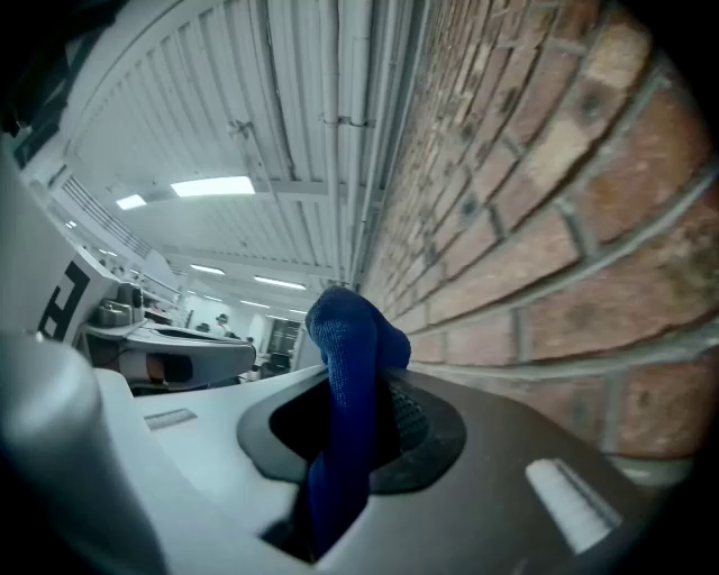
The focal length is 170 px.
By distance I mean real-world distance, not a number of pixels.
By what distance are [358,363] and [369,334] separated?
0.058 feet

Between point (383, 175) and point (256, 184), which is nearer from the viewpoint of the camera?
point (383, 175)

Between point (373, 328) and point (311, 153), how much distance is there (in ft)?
5.67

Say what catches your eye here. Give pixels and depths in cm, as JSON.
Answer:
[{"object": "blue cloth", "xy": [347, 393], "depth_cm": 7.9}]

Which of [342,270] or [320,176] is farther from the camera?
[342,270]

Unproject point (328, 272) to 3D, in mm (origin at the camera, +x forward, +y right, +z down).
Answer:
(3232, -592, -173)

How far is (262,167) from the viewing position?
4.388ft

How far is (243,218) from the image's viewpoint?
2.15 m

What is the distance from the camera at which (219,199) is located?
1789 mm

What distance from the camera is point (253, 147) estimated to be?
1.19m

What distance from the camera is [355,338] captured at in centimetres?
9.4

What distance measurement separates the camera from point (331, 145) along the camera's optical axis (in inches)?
35.97

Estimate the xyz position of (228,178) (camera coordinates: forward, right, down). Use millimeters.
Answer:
(1122, -1144, -906)

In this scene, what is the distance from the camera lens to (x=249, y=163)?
1339 mm

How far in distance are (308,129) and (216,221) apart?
2289mm

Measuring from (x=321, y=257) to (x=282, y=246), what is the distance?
0.72 m

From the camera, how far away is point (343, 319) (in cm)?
9.7

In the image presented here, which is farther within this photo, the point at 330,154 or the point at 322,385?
the point at 330,154
